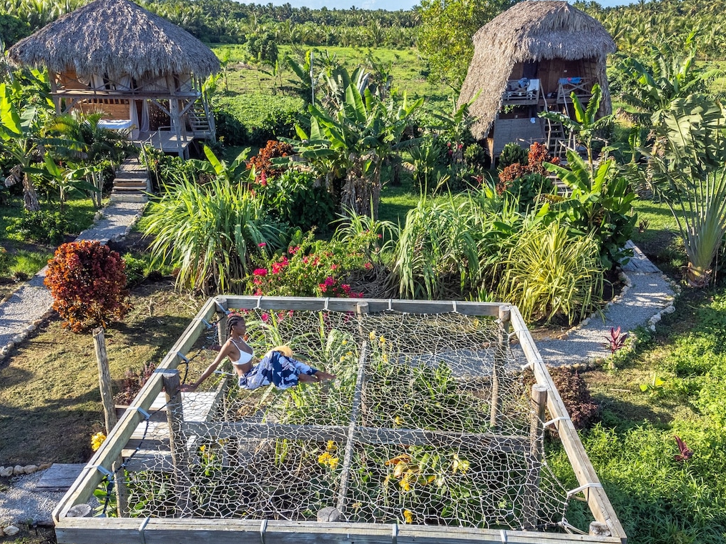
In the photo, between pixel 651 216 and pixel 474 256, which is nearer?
pixel 474 256

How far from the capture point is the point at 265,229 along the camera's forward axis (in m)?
8.45

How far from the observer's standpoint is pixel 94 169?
11.6 metres

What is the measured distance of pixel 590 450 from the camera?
5176 millimetres

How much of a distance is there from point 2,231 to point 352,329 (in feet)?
24.8

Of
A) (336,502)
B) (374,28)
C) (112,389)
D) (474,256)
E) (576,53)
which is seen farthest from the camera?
(374,28)

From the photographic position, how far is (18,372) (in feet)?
21.8

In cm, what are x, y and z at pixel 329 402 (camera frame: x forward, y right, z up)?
(444, -25, -96)

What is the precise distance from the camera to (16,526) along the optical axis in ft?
15.1

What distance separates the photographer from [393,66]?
28.5 metres

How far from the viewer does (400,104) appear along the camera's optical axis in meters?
10.7

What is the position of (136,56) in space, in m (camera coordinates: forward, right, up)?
(13.65, -5.11, 4.88)

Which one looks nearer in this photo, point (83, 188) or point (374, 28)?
point (83, 188)

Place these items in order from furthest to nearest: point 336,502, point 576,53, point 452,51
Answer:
point 452,51
point 576,53
point 336,502

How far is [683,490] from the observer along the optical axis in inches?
184

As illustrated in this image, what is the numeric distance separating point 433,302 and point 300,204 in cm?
532

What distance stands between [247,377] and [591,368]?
159 inches

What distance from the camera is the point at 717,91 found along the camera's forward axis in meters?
19.2

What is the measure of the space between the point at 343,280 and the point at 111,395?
10.4 ft

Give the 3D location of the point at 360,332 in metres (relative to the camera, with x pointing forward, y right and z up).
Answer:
(4.96, -0.02, -0.50)

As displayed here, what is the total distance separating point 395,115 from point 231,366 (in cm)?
614

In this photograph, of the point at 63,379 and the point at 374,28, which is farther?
the point at 374,28

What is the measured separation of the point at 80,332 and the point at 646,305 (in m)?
6.89
